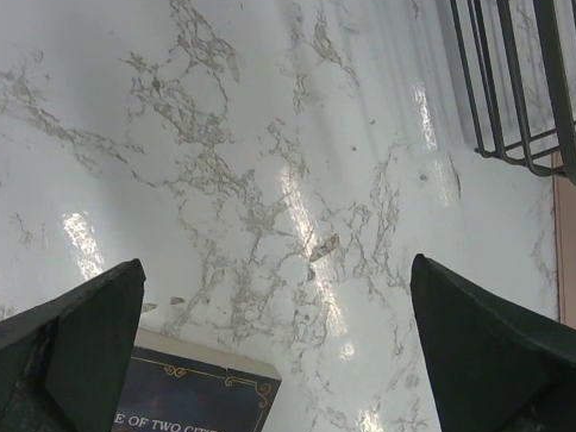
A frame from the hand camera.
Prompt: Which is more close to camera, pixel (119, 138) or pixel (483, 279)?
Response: Pixel (119, 138)

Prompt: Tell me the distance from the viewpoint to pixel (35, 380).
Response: Approximately 8.3 cm

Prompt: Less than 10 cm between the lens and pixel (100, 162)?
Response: No

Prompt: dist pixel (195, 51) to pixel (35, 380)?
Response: Approximately 23.7 cm

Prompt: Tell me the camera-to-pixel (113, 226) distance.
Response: Approximately 28.2 cm

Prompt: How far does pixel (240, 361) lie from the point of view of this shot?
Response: Approximately 31.3 cm

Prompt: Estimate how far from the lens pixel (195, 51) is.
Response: Approximately 28.1 cm

